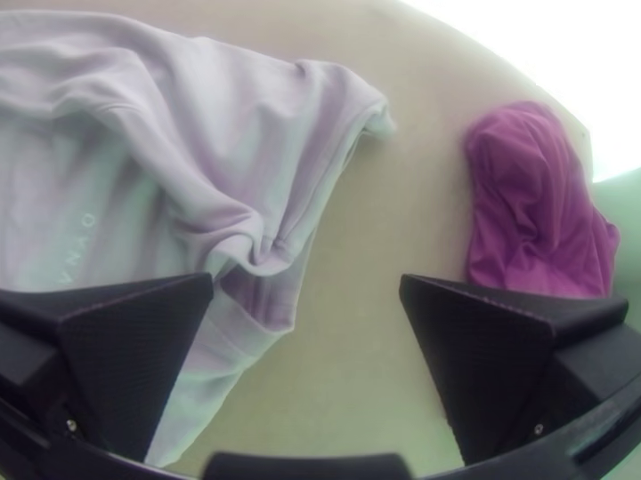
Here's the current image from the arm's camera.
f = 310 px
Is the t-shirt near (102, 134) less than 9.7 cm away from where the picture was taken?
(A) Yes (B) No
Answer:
(B) No
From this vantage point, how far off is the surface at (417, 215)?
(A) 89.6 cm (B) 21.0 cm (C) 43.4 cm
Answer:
(B) 21.0 cm
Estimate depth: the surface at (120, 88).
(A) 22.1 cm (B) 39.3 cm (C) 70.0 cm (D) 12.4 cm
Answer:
(D) 12.4 cm
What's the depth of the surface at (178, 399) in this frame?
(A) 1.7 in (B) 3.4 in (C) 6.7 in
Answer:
(C) 6.7 in
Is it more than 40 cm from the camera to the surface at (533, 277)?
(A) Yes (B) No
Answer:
(B) No
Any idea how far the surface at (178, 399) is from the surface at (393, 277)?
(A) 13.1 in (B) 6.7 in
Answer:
(B) 6.7 in
